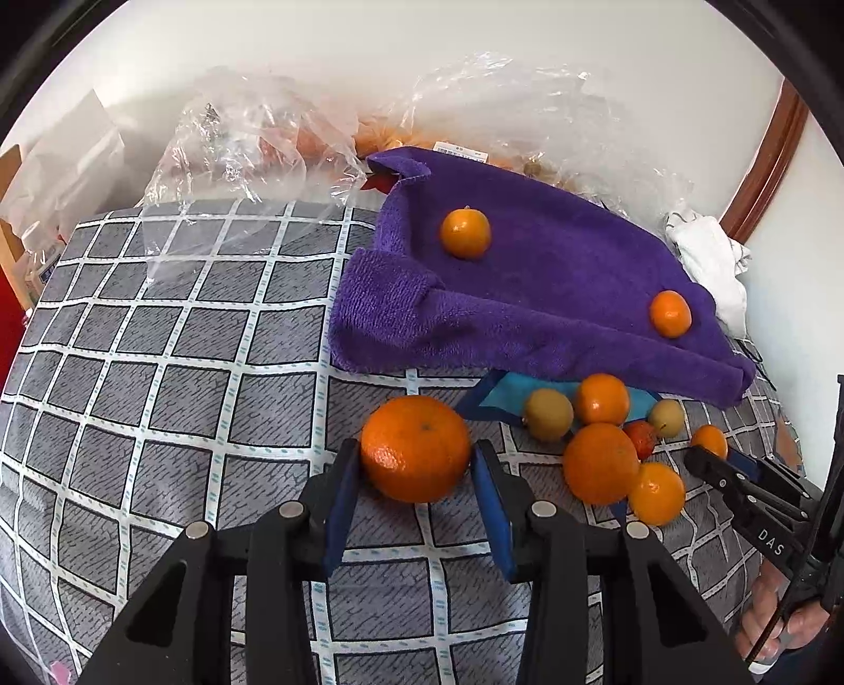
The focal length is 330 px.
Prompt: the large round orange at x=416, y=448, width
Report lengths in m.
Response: approximately 0.039 m

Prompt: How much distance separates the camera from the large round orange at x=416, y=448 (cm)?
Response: approximately 10.3 cm

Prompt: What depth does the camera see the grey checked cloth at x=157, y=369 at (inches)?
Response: approximately 4.8 in

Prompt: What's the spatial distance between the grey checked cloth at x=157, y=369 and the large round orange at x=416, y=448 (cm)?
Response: approximately 13.0 cm

